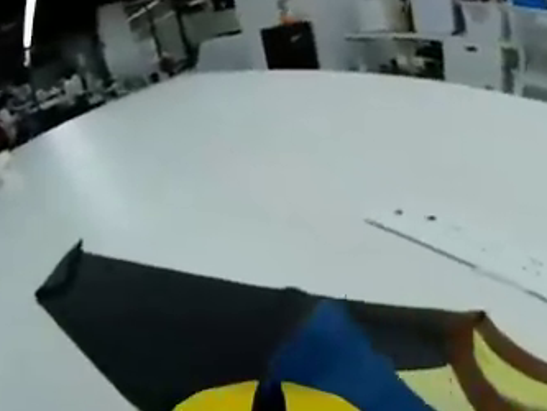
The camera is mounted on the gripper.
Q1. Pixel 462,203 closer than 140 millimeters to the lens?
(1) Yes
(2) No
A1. 2

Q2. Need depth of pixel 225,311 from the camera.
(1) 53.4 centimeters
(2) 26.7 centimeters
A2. 2

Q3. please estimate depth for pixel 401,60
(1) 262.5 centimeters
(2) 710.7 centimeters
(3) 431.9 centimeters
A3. 1

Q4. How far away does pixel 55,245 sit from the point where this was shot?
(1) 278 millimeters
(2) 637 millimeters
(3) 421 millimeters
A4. 3

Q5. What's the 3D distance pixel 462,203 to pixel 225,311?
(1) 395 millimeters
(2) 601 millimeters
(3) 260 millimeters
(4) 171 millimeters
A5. 3

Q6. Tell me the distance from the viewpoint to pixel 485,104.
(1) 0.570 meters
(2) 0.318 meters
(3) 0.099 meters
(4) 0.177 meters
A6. 1

